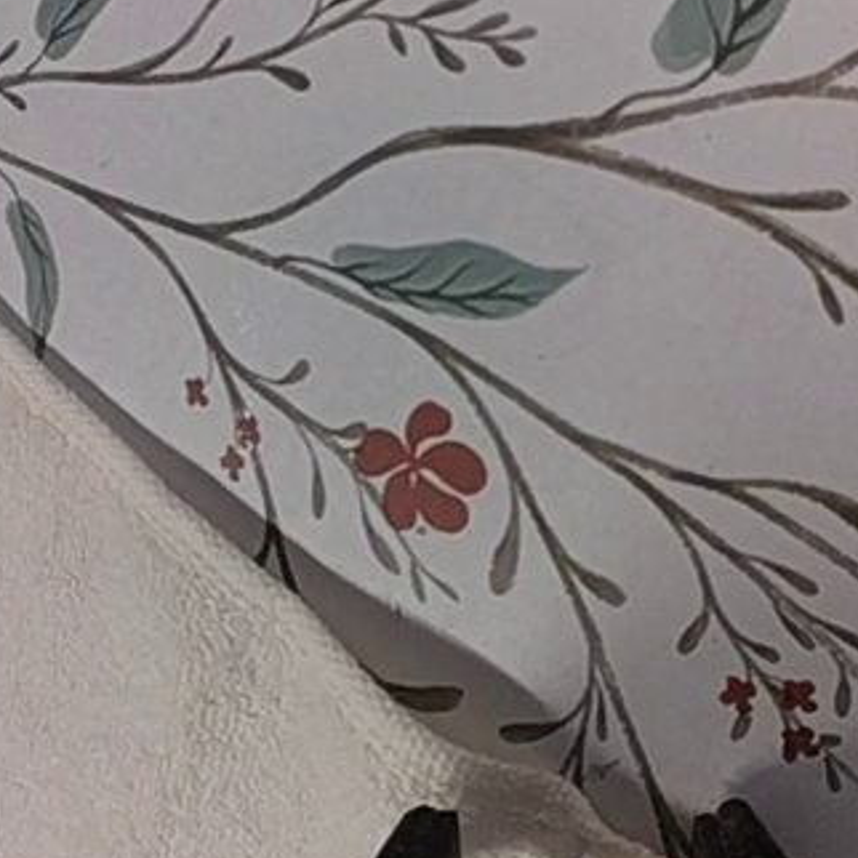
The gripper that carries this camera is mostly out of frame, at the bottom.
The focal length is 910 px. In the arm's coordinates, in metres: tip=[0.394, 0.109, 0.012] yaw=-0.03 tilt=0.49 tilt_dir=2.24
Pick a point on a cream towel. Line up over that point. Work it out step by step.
Cream towel: at (65, 768)
Spot straight below the gripper: (588, 822)
Error right in the image ≈ -0.097 m
Error up in the image ≈ -0.016 m, after correcting for the viewing angle (in raw pixels, the point is above the landing spot)
Image right, in the arm's axes = (cos(yaw), sin(yaw)) = (cos(-0.03), sin(-0.03)) = (1.000, -0.030)
Image up, in the arm's axes = (-sin(yaw), cos(yaw)) = (0.030, 1.000)
Move = error right × image right + error up × image up = -0.097 × (1.000, -0.030) + (-0.016) × (0.030, 1.000) = (-0.097, -0.013) m
Goal = tip + move = (0.394, 0.109) + (-0.097, -0.013) = (0.297, 0.096) m
Length of the move = √((-0.097)² + (-0.013)²) = 0.098 m
Lined up already (within 0.02 m)? 0.098 ≥ 0.02, so no
